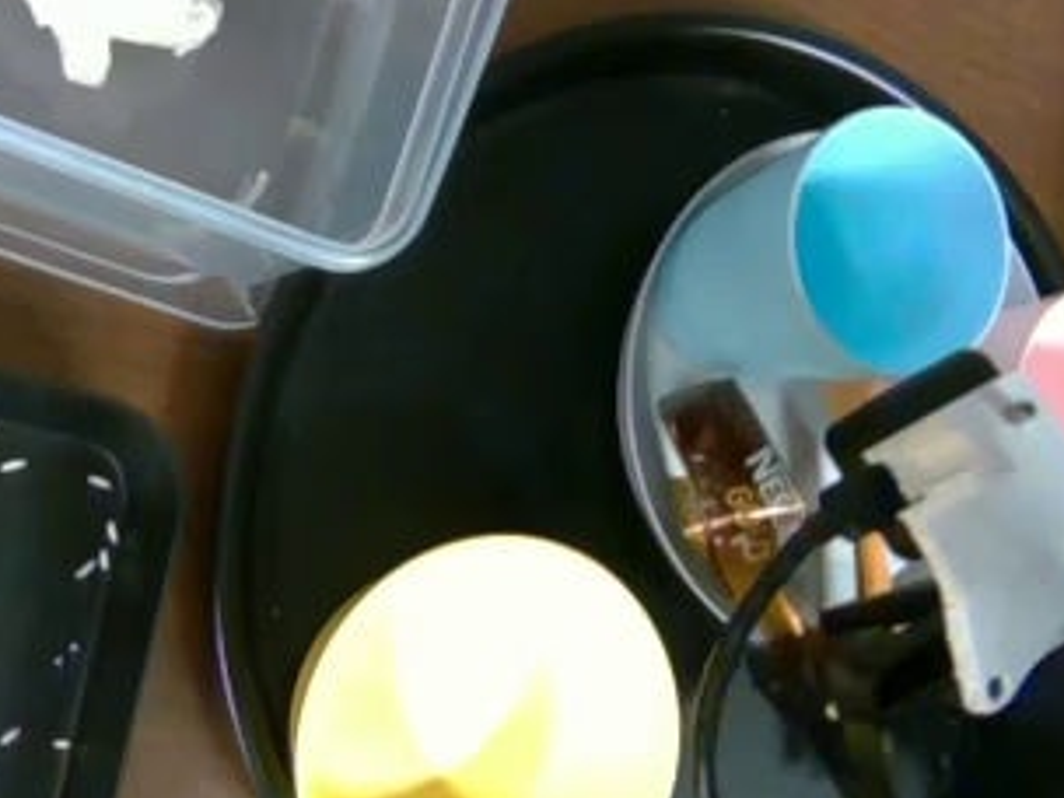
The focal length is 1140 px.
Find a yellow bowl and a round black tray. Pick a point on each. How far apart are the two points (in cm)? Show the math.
Yellow bowl: at (488, 691), depth ≈ 36.9 cm
Round black tray: at (425, 432), depth ≈ 36.5 cm
Difference across the image ≈ 8.6 cm
Depth difference = 36.9 - 36.5 = 0.4 cm
Distance = √(difference across the image² + depth difference²) = √(8.6² + 0.4²) = 8.6 cm
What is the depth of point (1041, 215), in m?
0.428
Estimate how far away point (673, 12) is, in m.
0.401
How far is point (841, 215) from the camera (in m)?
0.353
